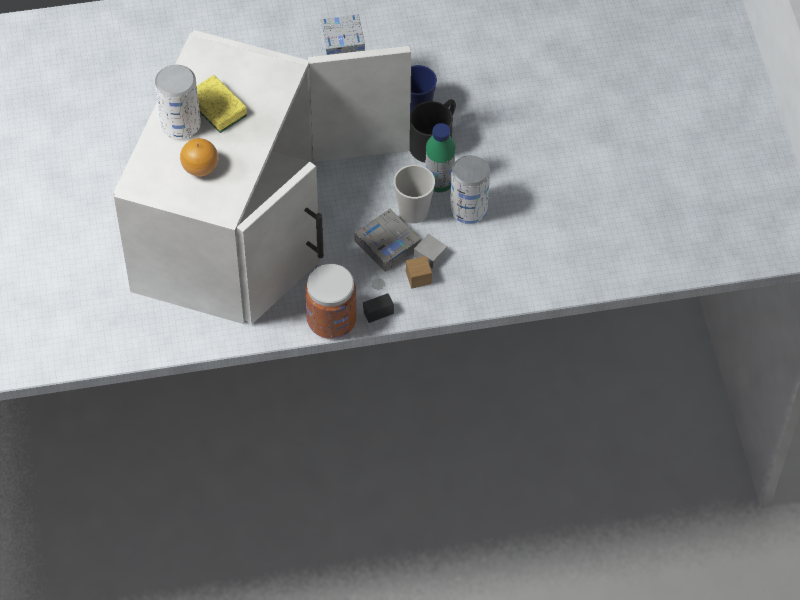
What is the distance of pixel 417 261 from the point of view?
3.888m

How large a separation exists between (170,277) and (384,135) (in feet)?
1.580

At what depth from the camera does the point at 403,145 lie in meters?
4.039

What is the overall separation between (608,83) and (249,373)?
3.736ft

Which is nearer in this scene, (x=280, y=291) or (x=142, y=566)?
(x=280, y=291)

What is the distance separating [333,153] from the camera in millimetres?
4028

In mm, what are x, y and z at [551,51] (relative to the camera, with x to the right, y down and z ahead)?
(280, -460, 4183)

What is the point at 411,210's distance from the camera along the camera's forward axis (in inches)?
154.78

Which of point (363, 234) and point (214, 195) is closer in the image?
point (214, 195)

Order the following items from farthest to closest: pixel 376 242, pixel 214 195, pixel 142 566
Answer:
pixel 142 566 → pixel 376 242 → pixel 214 195

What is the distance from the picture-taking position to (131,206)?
366.0 cm

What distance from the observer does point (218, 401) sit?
480.8cm

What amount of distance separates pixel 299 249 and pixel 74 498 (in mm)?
1108

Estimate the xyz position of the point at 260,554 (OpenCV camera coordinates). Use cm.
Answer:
(-28.5, 52.0, 461.7)

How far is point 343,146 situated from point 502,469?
0.999 m

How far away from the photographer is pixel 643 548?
463.1 cm

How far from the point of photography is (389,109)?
155.24 inches
